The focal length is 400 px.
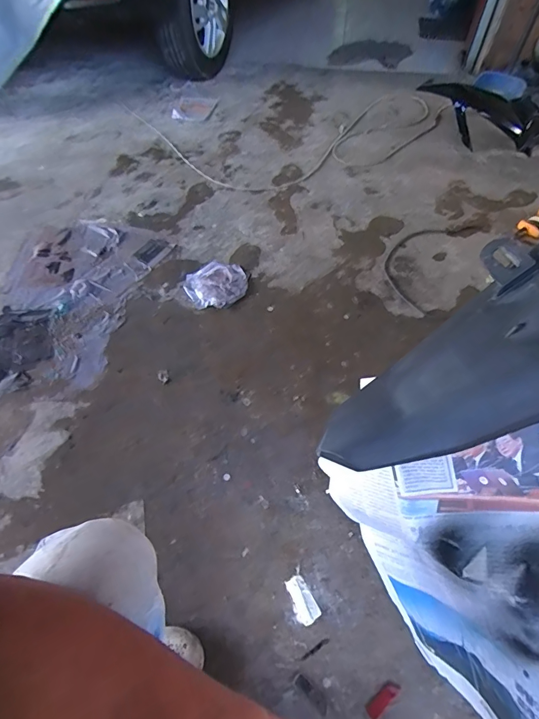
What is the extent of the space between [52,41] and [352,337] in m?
2.134

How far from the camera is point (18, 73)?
2162mm

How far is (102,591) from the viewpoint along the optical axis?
0.351 m

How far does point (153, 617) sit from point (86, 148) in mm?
2004

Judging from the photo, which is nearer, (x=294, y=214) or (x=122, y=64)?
(x=294, y=214)

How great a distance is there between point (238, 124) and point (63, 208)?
1052mm

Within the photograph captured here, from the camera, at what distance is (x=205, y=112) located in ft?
7.085

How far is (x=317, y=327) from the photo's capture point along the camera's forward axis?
1.185m

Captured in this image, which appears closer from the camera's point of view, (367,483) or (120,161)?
(367,483)

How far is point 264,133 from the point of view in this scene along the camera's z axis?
1971 millimetres

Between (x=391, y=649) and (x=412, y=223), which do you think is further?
(x=412, y=223)

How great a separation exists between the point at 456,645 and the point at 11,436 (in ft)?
3.201

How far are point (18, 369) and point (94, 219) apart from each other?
0.672 metres

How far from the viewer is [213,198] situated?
5.370ft

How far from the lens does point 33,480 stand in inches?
34.93

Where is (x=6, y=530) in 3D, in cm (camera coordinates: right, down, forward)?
(-54.1, 35.2, 82.9)

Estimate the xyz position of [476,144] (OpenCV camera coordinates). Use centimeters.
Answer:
(111.6, -115.7, 216.7)

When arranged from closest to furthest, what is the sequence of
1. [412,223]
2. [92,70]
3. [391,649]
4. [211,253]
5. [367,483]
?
[367,483]
[391,649]
[211,253]
[412,223]
[92,70]

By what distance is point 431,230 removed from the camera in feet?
5.111

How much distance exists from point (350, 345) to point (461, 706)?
78.4 centimetres

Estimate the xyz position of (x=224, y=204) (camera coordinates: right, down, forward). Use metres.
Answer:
(-0.178, -0.607, 1.580)

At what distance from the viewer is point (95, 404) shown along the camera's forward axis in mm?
999

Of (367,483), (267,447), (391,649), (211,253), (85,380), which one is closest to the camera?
(367,483)
